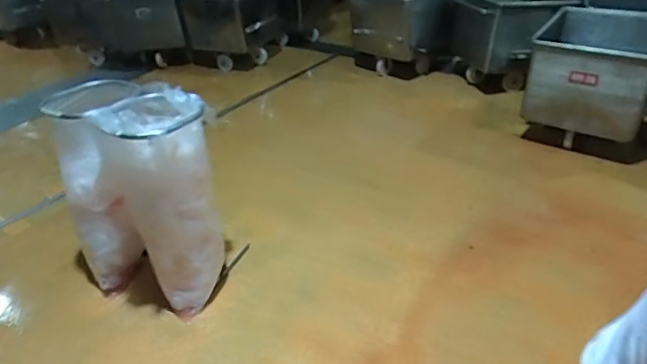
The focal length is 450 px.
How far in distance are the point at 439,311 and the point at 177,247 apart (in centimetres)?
101.0

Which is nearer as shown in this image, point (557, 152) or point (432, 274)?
point (432, 274)

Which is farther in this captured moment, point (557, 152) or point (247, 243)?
point (557, 152)

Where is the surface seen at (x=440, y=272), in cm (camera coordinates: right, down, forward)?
(47.8, 37.1, 182.7)

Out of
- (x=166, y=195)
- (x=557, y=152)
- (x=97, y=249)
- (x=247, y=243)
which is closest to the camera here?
(x=166, y=195)

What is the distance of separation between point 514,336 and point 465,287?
0.804 ft

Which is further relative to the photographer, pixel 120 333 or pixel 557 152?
pixel 557 152

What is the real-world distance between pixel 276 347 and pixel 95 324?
0.71m

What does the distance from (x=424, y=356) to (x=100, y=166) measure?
4.342 feet

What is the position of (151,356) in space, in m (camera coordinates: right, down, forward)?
(-0.618, 0.624, 1.599)

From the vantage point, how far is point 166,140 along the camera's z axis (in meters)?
1.41

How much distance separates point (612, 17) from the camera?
2363 mm

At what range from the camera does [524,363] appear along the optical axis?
158.0cm

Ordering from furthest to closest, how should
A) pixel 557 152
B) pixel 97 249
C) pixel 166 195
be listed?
pixel 557 152
pixel 97 249
pixel 166 195

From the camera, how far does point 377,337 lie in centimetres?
159.5

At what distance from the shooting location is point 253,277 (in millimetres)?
1823

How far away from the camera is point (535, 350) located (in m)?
1.62

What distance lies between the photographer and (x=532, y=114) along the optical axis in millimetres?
2347

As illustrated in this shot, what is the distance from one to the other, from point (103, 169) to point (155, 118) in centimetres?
26.3

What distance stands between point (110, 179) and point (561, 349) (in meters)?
1.76

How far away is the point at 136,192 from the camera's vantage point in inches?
61.06

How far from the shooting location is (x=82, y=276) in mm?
1901

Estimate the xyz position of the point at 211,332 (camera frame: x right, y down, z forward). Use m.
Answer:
(-0.422, 0.566, 1.675)
